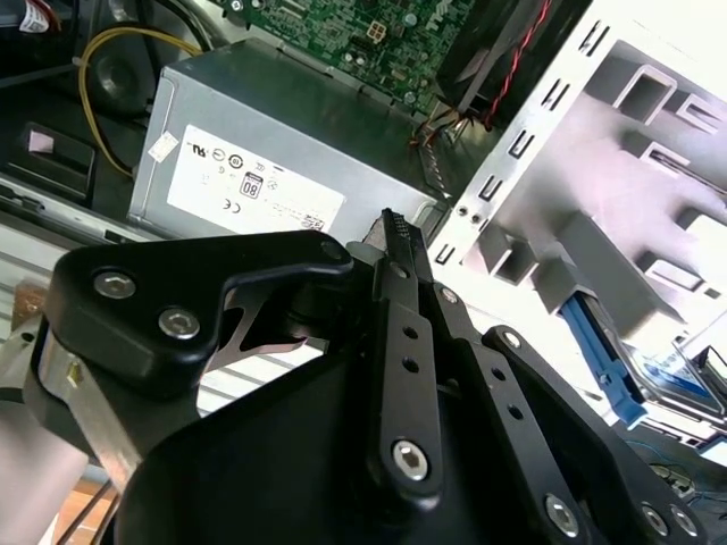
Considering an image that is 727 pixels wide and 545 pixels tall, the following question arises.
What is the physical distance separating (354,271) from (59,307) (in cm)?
6.7

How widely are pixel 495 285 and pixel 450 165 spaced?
0.182 meters

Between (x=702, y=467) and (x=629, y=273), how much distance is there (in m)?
2.005

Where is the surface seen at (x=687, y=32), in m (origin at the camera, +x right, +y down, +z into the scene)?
(0.221, -0.161, 0.302)

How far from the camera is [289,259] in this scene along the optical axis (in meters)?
0.103

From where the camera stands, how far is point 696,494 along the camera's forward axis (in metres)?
1.819

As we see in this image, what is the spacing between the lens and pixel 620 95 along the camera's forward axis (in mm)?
291

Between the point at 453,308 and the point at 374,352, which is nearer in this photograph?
the point at 374,352

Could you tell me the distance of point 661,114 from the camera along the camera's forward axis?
0.328 m

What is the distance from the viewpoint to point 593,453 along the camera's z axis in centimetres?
8.7

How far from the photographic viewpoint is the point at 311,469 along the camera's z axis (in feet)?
0.208

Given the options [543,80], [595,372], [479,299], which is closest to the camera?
[543,80]

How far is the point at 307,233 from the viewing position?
11.6cm

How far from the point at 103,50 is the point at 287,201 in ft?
0.725

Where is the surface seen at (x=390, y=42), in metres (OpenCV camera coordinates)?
(0.019, -0.154, 0.303)

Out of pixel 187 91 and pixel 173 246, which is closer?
pixel 173 246

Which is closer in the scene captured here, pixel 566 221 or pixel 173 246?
pixel 173 246

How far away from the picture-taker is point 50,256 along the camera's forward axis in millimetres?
424

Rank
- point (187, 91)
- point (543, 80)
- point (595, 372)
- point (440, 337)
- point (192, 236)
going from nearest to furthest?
point (440, 337), point (543, 80), point (187, 91), point (192, 236), point (595, 372)

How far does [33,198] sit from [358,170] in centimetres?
15.5

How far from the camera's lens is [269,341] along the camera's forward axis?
11.0 cm

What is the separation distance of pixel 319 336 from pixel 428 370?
0.121 ft

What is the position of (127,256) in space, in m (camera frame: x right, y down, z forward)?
(-0.043, -0.002, 0.082)
